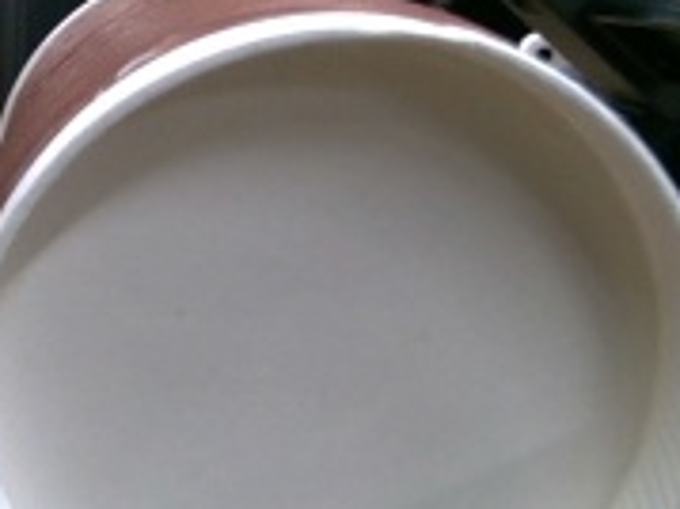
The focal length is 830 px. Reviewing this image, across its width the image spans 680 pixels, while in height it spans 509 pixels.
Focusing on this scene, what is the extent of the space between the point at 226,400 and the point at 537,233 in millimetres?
32

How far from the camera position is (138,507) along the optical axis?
7.8 cm

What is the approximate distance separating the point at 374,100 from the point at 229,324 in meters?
0.024

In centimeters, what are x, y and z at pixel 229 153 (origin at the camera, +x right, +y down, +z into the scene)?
(-1.0, -0.9, 7.2)

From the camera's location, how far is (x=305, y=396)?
0.078 m

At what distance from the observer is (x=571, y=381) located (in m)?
0.083

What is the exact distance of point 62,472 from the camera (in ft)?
0.247

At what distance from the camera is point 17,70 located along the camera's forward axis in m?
1.467

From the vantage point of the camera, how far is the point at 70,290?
0.072 metres

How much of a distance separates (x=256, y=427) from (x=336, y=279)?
1.6 cm

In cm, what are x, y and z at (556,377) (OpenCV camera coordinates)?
(1.9, 1.1, 8.2)

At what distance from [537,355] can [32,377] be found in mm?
47

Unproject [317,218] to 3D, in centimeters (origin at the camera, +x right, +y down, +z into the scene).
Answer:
(-0.2, -0.3, 7.5)

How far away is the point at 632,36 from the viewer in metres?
0.134

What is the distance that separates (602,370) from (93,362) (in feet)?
0.156

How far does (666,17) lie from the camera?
12.9 centimetres

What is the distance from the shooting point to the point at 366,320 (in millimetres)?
77
